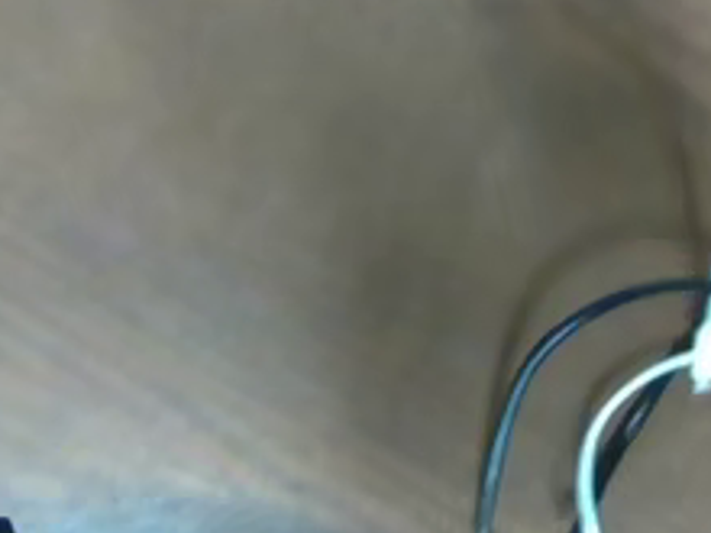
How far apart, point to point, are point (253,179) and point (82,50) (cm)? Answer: It's about 7.2 cm.
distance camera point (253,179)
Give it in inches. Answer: 13.9 in or so.
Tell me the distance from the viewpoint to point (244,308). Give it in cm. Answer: 34.4 cm, roughly.
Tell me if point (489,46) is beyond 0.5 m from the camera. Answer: No
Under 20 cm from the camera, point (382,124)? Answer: No
